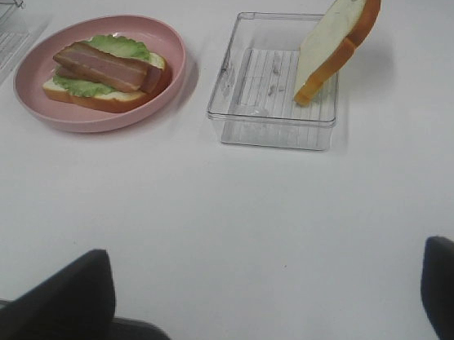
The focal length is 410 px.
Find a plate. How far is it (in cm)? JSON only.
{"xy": [66, 117], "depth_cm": 47.9}
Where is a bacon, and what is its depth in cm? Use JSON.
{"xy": [127, 74], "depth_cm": 47.0}
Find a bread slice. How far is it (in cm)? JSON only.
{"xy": [327, 47], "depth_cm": 43.5}
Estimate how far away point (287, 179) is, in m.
0.414
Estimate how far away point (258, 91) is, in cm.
49.9
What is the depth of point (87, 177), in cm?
43.1
